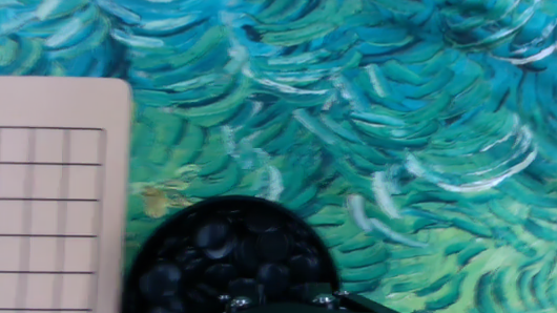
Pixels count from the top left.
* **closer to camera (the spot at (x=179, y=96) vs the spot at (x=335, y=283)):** The spot at (x=335, y=283)
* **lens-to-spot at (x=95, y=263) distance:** 317 mm
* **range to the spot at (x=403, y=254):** 328 mm
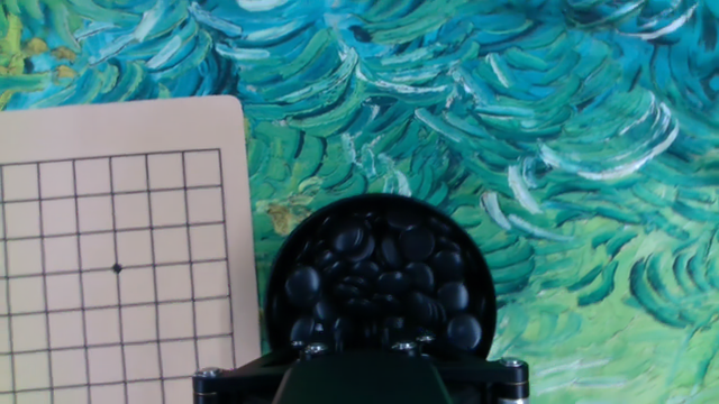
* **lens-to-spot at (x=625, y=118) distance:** 337 mm
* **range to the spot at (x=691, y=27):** 342 mm
